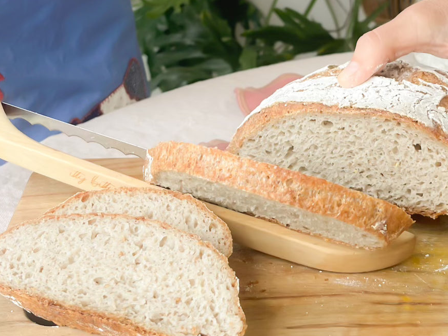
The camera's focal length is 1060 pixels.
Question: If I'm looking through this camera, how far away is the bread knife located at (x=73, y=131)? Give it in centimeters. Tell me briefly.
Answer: Estimated at 74.6 cm.

